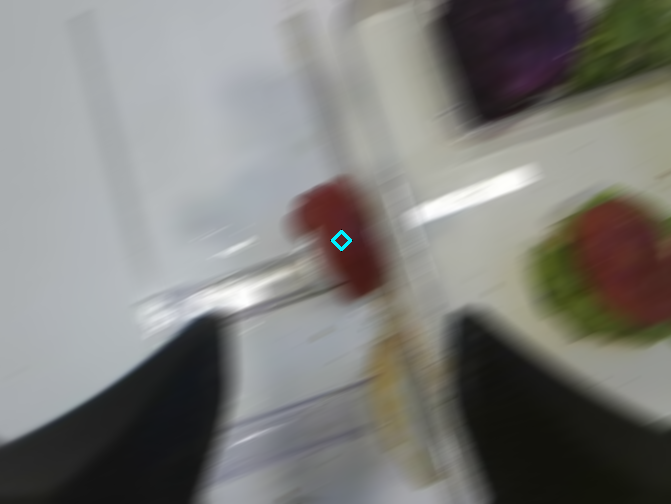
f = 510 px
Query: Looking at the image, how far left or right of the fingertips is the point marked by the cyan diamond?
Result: right: 4 millimetres
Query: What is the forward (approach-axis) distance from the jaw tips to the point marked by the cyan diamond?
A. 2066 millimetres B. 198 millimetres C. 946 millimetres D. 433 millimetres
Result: B
